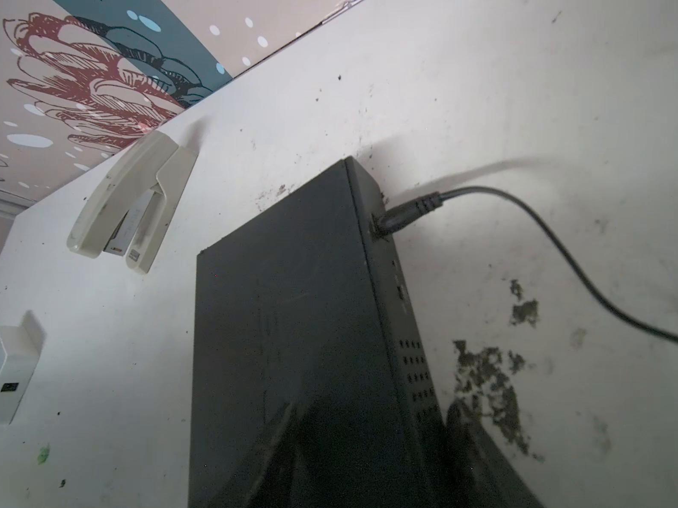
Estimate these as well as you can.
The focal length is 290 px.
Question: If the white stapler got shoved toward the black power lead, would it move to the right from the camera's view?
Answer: Yes.

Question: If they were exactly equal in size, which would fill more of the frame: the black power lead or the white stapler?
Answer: The black power lead.

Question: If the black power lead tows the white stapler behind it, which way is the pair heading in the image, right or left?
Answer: Right.

